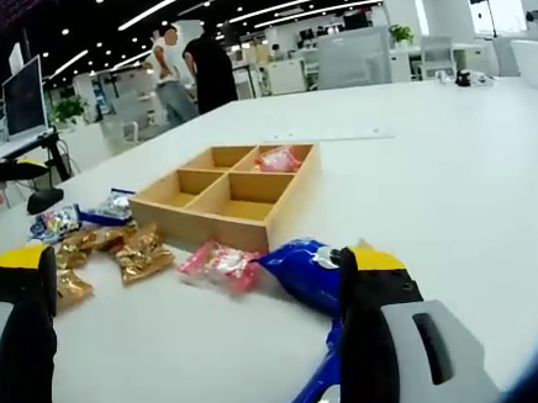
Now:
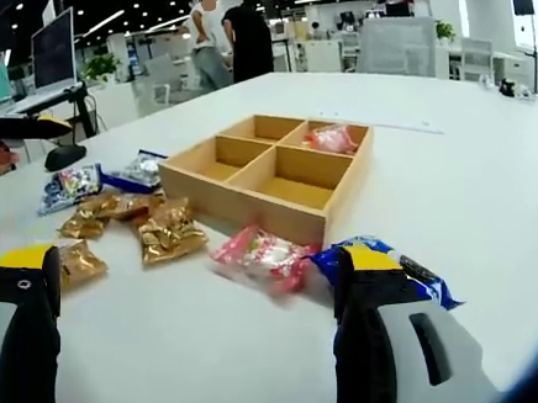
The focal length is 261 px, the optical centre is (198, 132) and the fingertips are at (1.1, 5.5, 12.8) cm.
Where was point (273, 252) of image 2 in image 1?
[227, 260]
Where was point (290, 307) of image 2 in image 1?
[248, 304]
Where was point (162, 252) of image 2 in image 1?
[137, 271]
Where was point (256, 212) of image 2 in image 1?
[211, 230]
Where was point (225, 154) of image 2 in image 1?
[186, 185]
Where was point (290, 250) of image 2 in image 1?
[241, 257]
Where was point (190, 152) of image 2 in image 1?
[155, 186]
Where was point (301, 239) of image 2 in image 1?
[250, 247]
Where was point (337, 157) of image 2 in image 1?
[280, 175]
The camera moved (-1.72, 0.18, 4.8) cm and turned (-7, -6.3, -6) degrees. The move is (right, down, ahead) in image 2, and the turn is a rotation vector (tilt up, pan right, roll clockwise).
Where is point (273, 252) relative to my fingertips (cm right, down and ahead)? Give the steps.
Match in image 1: (227, 260)
Lens distortion: too large to triangulate
Depth ≈ 17.4 cm
Right of the camera ≈ 5.6 cm
Down from the camera ≈ 8.9 cm
From the fingertips = (right, down, depth) - fingertips = (5.6, 8.9, 17.4) - (1.1, 5.5, 12.8) = (4.5, 3.4, 4.6) cm
Would closing now pinch that exact spot? no
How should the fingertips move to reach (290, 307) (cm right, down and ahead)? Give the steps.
Match in image 1: (248, 304)
Lens distortion: too large to triangulate
Depth ≈ 14.3 cm
Right of the camera ≈ 6.4 cm
Down from the camera ≈ 12.2 cm
From the fingertips = (right, down, depth) - fingertips = (6.4, 12.2, 14.3) - (1.1, 5.5, 12.8) = (5.3, 6.7, 1.5) cm
Would closing now pinch that exact spot? no
